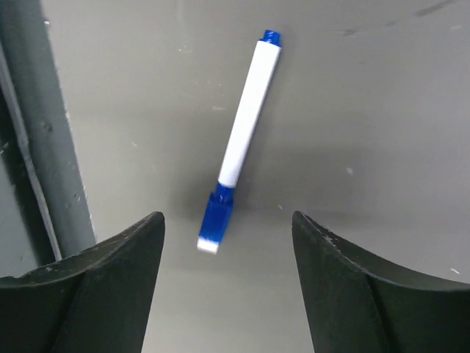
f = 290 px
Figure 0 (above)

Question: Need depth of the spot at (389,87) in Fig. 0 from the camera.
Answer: 12.8 cm

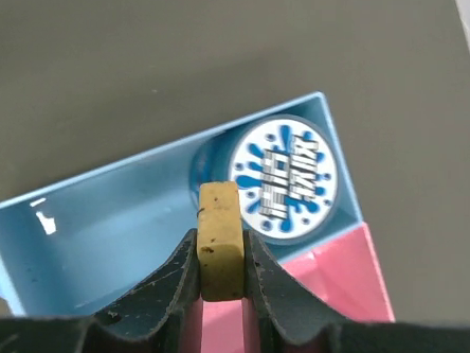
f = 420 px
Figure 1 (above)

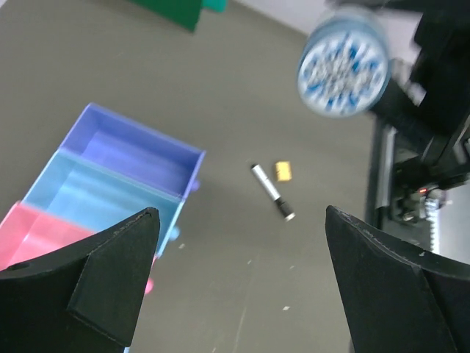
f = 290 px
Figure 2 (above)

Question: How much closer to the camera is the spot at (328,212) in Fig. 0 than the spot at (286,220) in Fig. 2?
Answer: 33.2 cm

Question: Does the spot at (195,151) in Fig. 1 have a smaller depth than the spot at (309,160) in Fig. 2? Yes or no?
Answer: Yes

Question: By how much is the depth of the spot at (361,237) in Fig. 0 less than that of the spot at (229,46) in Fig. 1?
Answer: 10.8 cm

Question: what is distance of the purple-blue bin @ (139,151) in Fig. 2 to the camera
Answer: 44.7 cm

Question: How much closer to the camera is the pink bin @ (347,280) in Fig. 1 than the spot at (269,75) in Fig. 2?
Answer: 31.1 cm

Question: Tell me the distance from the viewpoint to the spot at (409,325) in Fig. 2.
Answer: 7.3 cm

